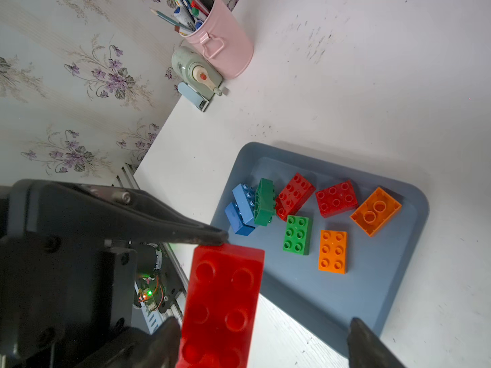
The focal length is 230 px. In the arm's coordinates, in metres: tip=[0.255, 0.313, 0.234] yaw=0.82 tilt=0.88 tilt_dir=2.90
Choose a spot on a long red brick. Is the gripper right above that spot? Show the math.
Long red brick: pixel (223, 314)
Where the gripper would land: (351, 291)
Offset right in the image: about -0.020 m
Offset up in the image: about 0.003 m
Image right, in the arm's axes = (cos(yaw), sin(yaw)) = (cos(0.82), sin(0.82)) = (0.682, 0.731)
Image up, in the arm's axes = (-sin(yaw), cos(yaw)) = (-0.731, 0.682)
Move = offset right * image right + offset up * image up = -0.020 * (0.682, 0.731) + 0.003 * (-0.731, 0.682) = (-0.016, -0.013) m
Goal = tip + move = (0.255, 0.313) + (-0.016, -0.013) = (0.239, 0.300) m
Length of the move = sqrt((-0.016)^2 + (-0.013)^2) = 0.021 m
Lined up (within 0.02 m)? 0.021 >= 0.02, so no
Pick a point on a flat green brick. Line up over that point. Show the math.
Flat green brick: pixel (297, 234)
Where the gripper would land: (351, 291)
Offset right in the image: about -0.061 m
Offset up in the image: about 0.067 m
Image right, in the arm's axes = (cos(yaw), sin(yaw)) = (cos(0.82), sin(0.82)) = (0.682, 0.731)
Image up, in the arm's axes = (-sin(yaw), cos(yaw)) = (-0.731, 0.682)
Move = offset right * image right + offset up * image up = -0.061 * (0.682, 0.731) + 0.067 * (-0.731, 0.682) = (-0.091, 0.001) m
Goal = tip + move = (0.255, 0.313) + (-0.091, 0.001) = (0.164, 0.314) m
Length of the move = sqrt((-0.091)^2 + 0.001^2) = 0.091 m
Lined up already (within 0.02 m)? 0.091 >= 0.02, so no
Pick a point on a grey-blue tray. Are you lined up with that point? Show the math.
Grey-blue tray: pixel (318, 300)
Where the gripper would land: (351, 291)
Offset right in the image: about -0.042 m
Offset up in the image: about -0.013 m
Image right, in the arm's axes = (cos(yaw), sin(yaw)) = (cos(0.82), sin(0.82)) = (0.682, 0.731)
Image up, in the arm's axes = (-sin(yaw), cos(yaw)) = (-0.731, 0.682)
Move = offset right * image right + offset up * image up = -0.042 * (0.682, 0.731) + (-0.013) * (-0.731, 0.682) = (-0.019, -0.040) m
Goal = tip + move = (0.255, 0.313) + (-0.019, -0.040) = (0.236, 0.273) m
Length of the move = sqrt((-0.019)^2 + (-0.040)^2) = 0.044 m
Lined up (within 0.02 m)? 0.044 >= 0.02, so no
